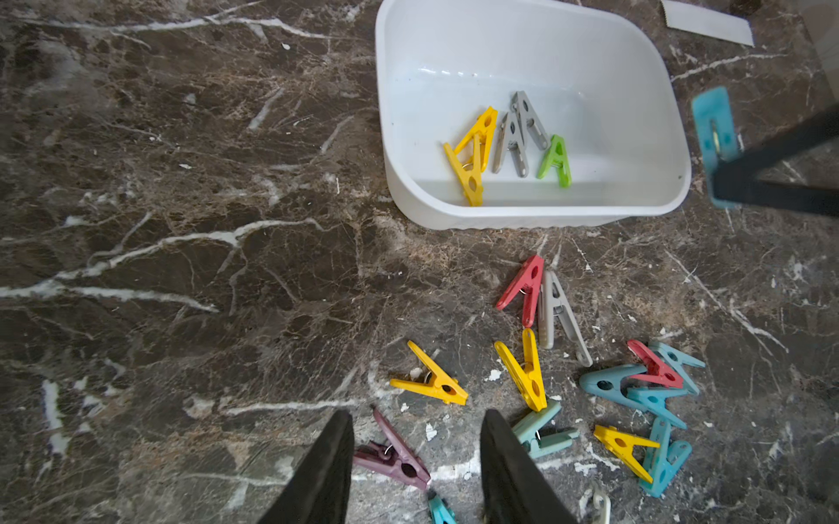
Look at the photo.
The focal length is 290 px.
**Question:** How far is it, along the gripper's heading, from the fingertips to the teal clothespin at x=540, y=446?
A) 54.0 centimeters
B) 7.2 centimeters
C) 27.6 centimeters
D) 14.1 centimeters
**Answer:** B) 7.2 centimeters

**Question:** From the fingertips, how would one move along the gripper's axes to arrive at the grey clothespin at x=522, y=108?
A) right by 9.8 centimeters / up by 8.4 centimeters / forward by 23.5 centimeters
B) right by 9.8 centimeters / down by 8.4 centimeters / forward by 23.5 centimeters
C) left by 9.8 centimeters / up by 8.4 centimeters / forward by 23.5 centimeters
D) left by 9.8 centimeters / down by 8.4 centimeters / forward by 23.5 centimeters
**Answer:** A) right by 9.8 centimeters / up by 8.4 centimeters / forward by 23.5 centimeters

**Question:** Measure the sideways offset of the teal clothespin at x=540, y=446 from the jaws.
A) right by 9.1 centimeters
B) left by 9.1 centimeters
**Answer:** A) right by 9.1 centimeters

**Question:** Does the end effector need a leftward or rightward shift to align with the red clothespin at x=525, y=282?
A) left
B) right
**Answer:** B) right

**Question:** Along the approach axis only, how far from the fingertips to the red clothespin at x=525, y=282?
A) 14.2 centimeters
B) 7.1 centimeters
**Answer:** A) 14.2 centimeters

